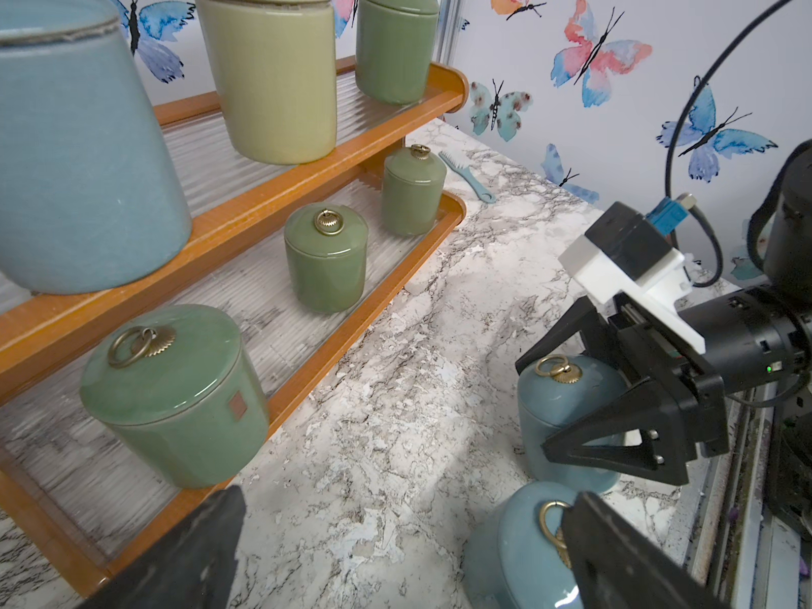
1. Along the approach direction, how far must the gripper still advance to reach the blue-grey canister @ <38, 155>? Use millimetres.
It's 57 mm.
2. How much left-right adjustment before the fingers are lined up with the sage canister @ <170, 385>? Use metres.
Estimate: 0.118 m left.
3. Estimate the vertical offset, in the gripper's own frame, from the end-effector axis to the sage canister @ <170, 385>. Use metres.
Shift 0.023 m down.
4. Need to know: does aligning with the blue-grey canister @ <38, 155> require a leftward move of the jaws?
Yes.
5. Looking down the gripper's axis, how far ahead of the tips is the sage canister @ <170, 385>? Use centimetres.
7.7 cm forward.
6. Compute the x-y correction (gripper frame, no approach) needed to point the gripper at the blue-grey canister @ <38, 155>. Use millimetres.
You'd move 117 mm left and 80 mm up.
